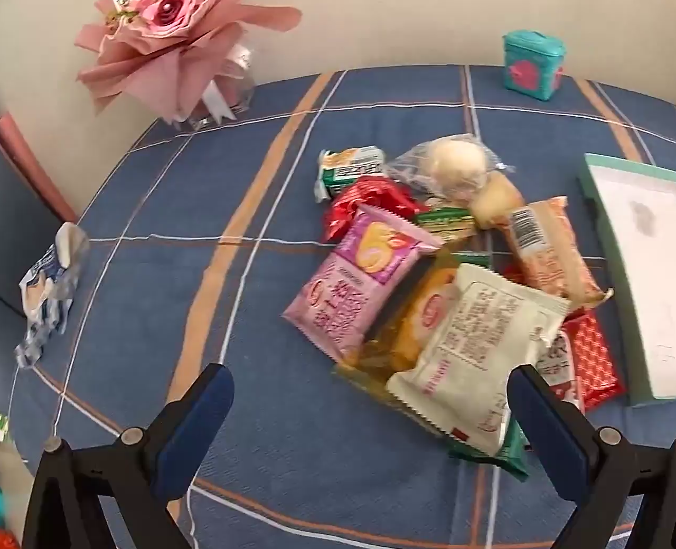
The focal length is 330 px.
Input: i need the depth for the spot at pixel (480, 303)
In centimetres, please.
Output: around 14.6 centimetres
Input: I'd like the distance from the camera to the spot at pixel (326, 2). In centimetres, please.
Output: around 40.4 centimetres
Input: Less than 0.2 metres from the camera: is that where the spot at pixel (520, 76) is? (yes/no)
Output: no
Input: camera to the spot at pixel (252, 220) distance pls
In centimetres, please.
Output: around 30.8 centimetres
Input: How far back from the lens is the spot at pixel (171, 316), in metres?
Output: around 0.268 metres
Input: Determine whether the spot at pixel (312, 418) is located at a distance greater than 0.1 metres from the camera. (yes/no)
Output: yes
